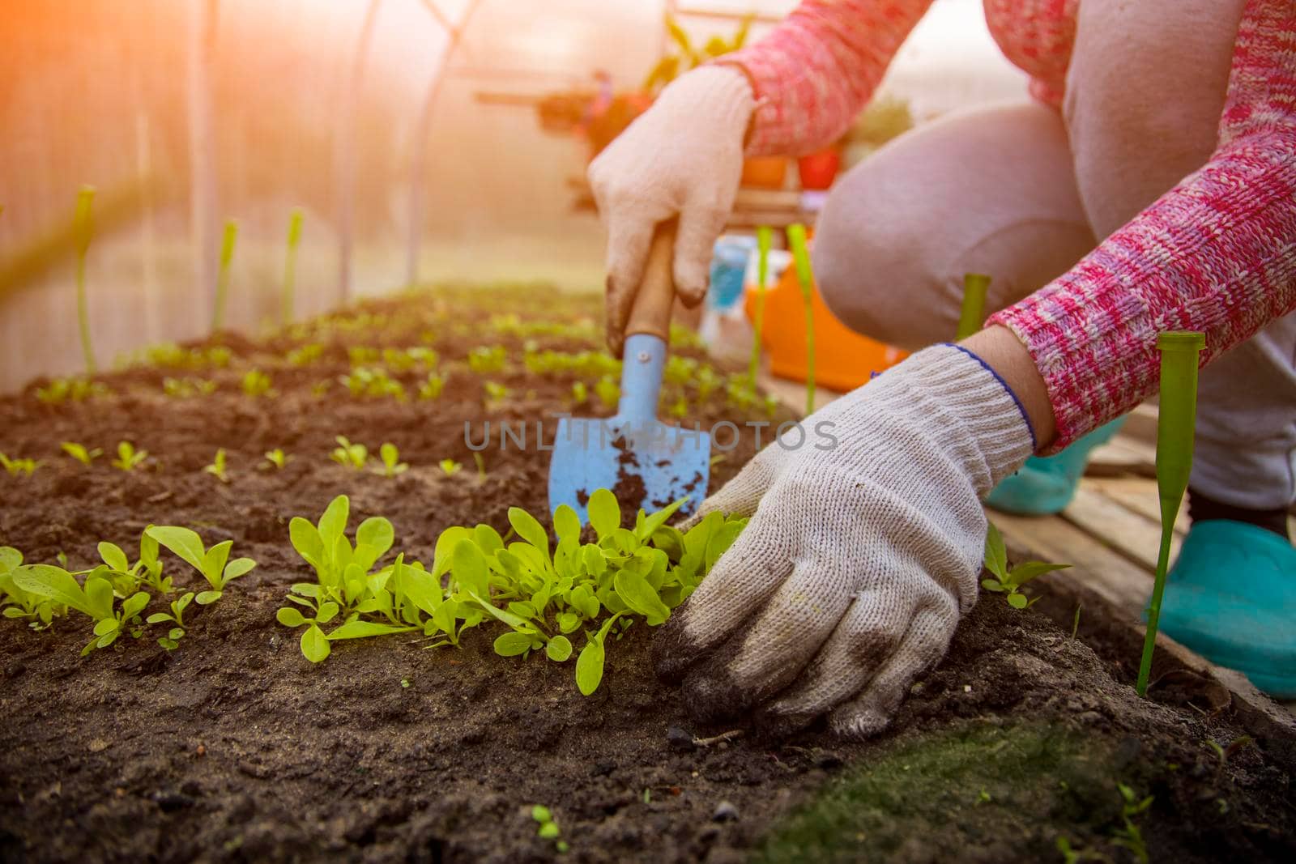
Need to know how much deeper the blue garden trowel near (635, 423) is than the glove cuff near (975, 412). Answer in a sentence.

From the camera, the blue garden trowel near (635, 423) is more distant than the glove cuff near (975, 412) by 0.157 meters.

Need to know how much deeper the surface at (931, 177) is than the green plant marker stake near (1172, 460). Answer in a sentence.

From the camera, the surface at (931, 177) is more distant than the green plant marker stake near (1172, 460) by 0.379 meters.

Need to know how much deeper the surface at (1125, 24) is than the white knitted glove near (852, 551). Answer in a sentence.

From the camera, the surface at (1125, 24) is more distant than the white knitted glove near (852, 551) by 0.170 meters.

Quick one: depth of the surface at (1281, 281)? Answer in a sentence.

The depth of the surface at (1281, 281) is 0.482 meters.

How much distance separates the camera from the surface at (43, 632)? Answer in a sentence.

The depth of the surface at (43, 632) is 0.488 meters.

